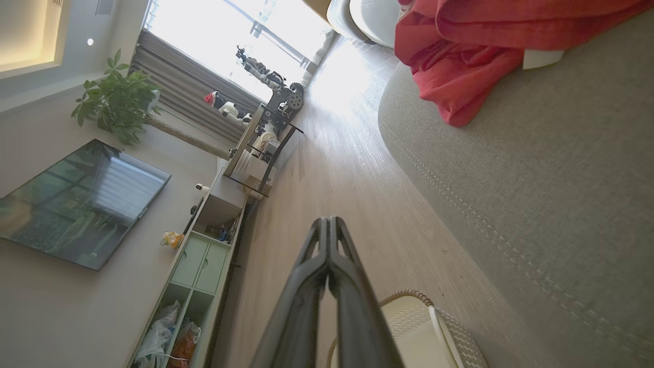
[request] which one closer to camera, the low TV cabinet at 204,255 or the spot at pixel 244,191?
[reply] low TV cabinet at 204,255
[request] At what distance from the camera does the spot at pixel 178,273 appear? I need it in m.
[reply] 1.58
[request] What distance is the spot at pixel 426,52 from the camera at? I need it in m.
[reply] 0.31
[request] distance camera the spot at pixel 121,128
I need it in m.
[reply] 2.57
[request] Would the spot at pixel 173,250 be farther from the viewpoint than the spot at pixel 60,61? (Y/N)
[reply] N.
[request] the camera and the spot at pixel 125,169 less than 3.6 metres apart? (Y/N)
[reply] Y.
